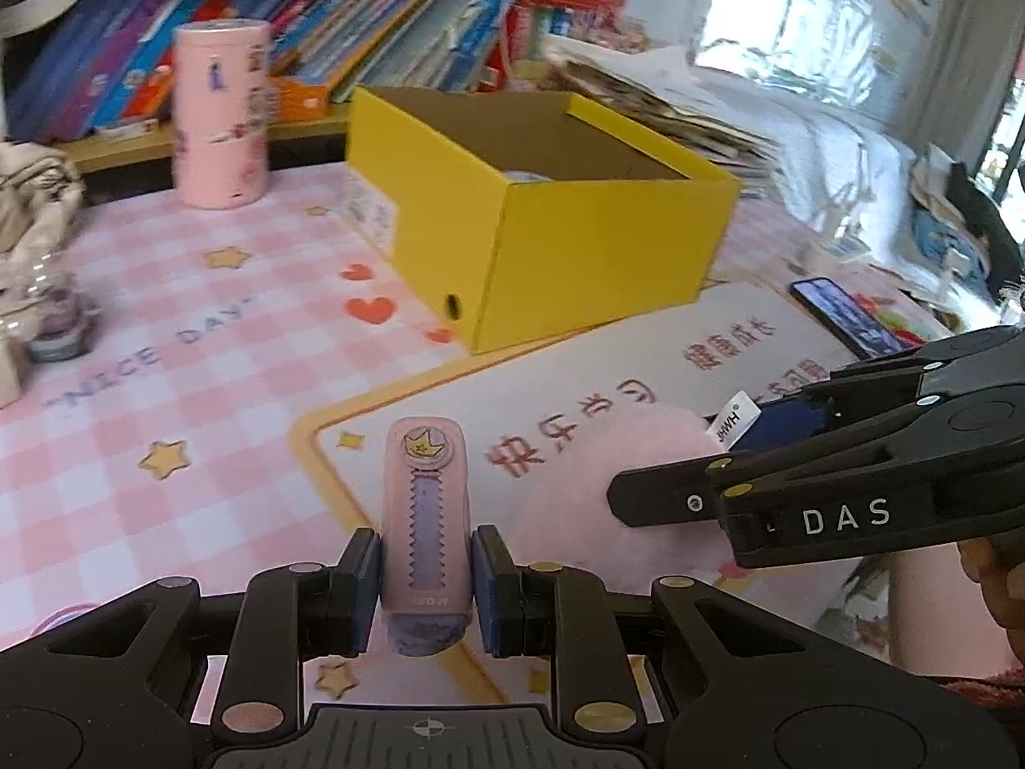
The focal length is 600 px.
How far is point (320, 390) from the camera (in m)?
0.343
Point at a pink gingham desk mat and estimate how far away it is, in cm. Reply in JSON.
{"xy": [27, 485], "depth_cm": 25.9}
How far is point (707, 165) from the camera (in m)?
0.435
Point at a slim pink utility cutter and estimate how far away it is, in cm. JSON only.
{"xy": [427, 525], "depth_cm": 15.2}
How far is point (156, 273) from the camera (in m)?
0.413
